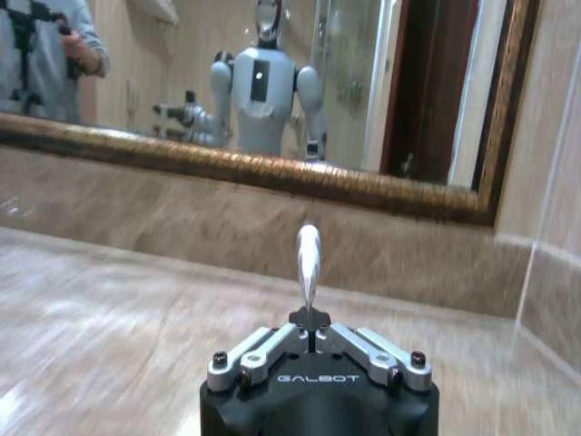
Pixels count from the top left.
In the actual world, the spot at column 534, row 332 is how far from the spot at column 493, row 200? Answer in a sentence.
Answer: The distance separating the spot at column 534, row 332 and the spot at column 493, row 200 is roughly 17.9 centimetres.
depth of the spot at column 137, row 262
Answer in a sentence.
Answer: The depth of the spot at column 137, row 262 is 54.8 centimetres.
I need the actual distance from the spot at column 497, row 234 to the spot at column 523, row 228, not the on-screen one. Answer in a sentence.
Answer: As the crow flies, the spot at column 497, row 234 to the spot at column 523, row 228 is 4.1 centimetres.
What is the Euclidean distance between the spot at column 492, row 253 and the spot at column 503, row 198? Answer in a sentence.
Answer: The actual distance between the spot at column 492, row 253 and the spot at column 503, row 198 is close to 7.9 centimetres.
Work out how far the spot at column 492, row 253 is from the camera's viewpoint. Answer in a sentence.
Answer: The range from the camera to the spot at column 492, row 253 is 54.3 centimetres.
